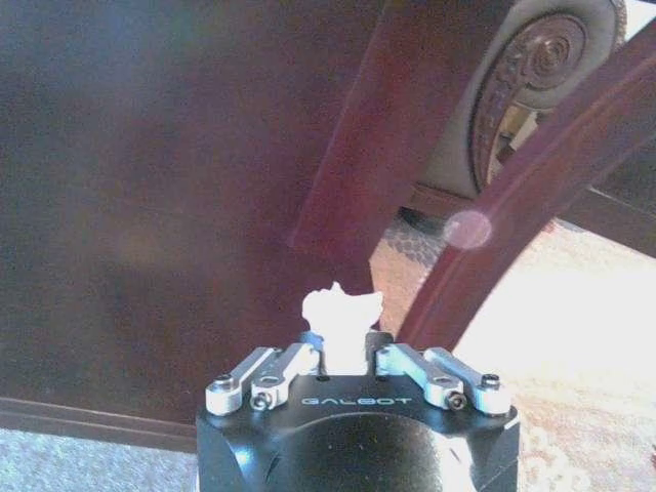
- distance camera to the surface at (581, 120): 317 millimeters
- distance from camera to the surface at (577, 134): 325 millimeters
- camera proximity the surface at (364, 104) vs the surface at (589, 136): the surface at (589, 136)
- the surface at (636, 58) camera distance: 287 millimeters
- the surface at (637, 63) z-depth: 287 millimeters
